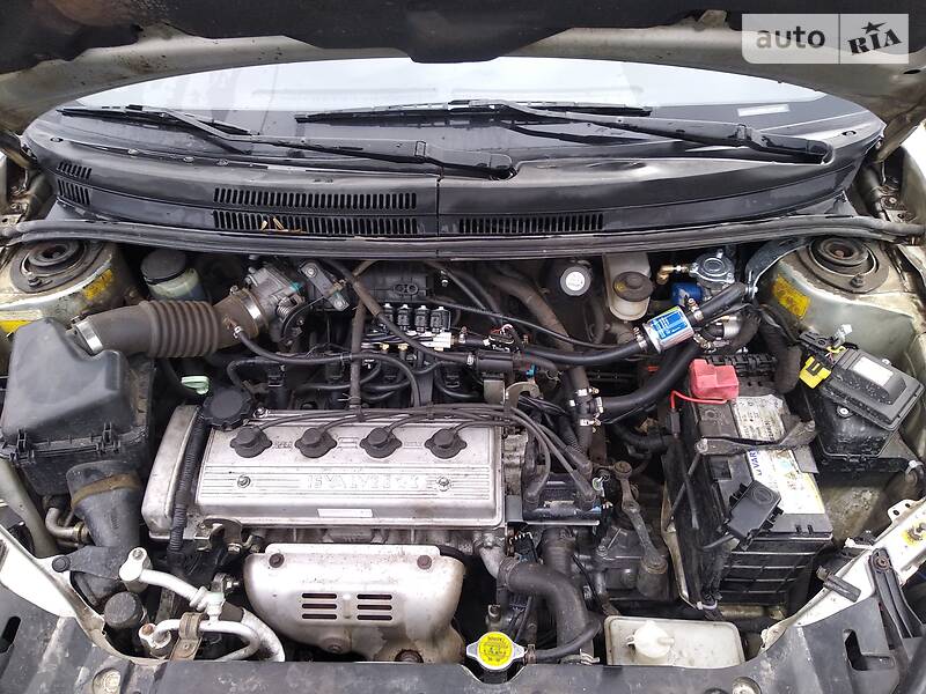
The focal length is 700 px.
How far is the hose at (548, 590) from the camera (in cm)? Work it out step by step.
Opposite edges: (507, 558), (580, 635)
Real size ≈ 13.4 cm
Size in the image = sqrt((580 - 507)^2 + (635 - 558)^2) = 106 px
Depth = focal length * real size / size in the image = 700 * 13.4 / 106 = 88.5 cm
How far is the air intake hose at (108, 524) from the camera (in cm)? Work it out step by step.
Opposite edges: (91, 462), (103, 605)
Real size ≈ 19.5 cm
Size in the image = sqrt((103 - 91)^2 + (605 - 462)^2) = 144 px
Depth = focal length * real size / size in the image = 700 * 19.5 / 144 = 94.8 cm
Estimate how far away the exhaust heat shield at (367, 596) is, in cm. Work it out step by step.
Opposite edges: (244, 589), (461, 595)
Real size ≈ 30.5 cm
Size in the image = sqrt((461 - 244)^2 + (595 - 589)^2) = 217 px
Depth = focal length * real size / size in the image = 700 * 30.5 / 217 = 98.4 cm
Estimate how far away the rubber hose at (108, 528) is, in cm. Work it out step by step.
Opposite edges: (90, 462), (101, 605)
Real size ≈ 19.5 cm
Size in the image = sqrt((101 - 90)^2 + (605 - 462)^2) = 143 px
Depth = focal length * real size / size in the image = 700 * 19.5 / 143 = 95.5 cm
